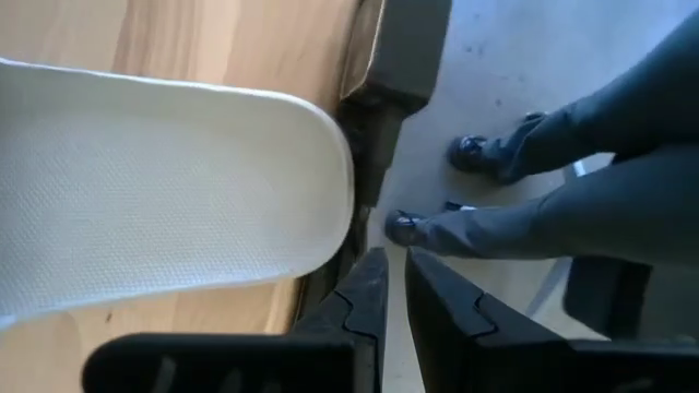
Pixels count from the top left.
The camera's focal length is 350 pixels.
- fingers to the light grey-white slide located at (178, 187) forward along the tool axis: 0.05 m
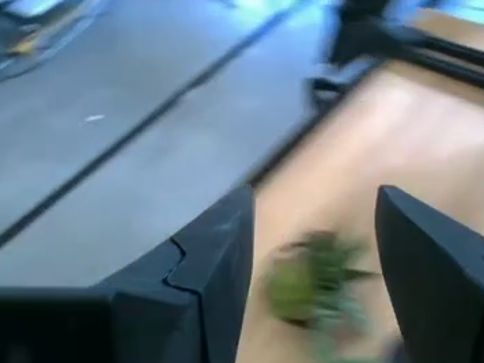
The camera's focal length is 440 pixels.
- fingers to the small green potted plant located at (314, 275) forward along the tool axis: 0.32 m
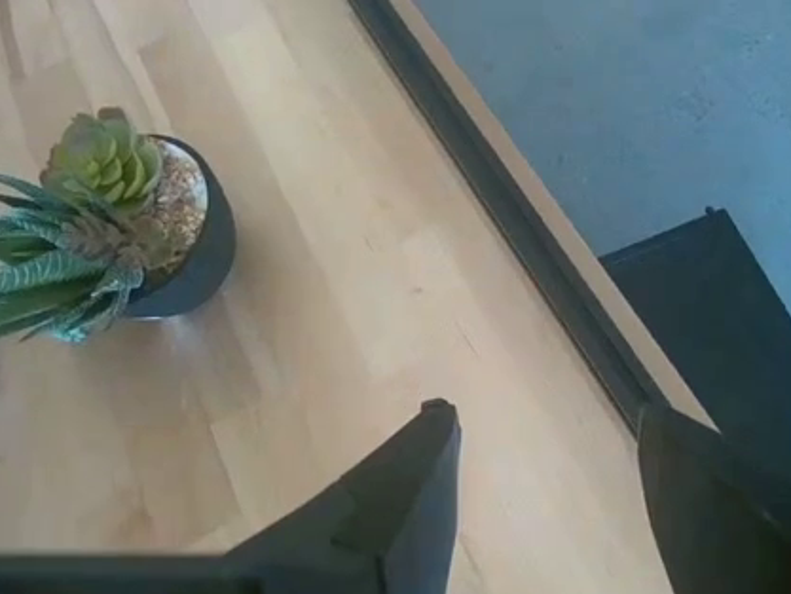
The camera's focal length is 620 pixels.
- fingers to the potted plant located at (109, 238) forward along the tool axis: 0.18 m
